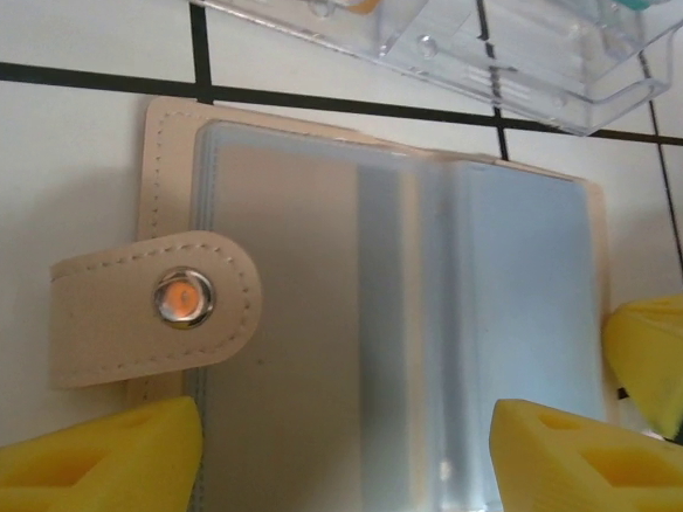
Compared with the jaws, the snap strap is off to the left.
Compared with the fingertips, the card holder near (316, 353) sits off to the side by 0.7 cm left.
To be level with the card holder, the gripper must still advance 2.0 cm.
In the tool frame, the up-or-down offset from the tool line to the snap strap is 2.9 cm up.
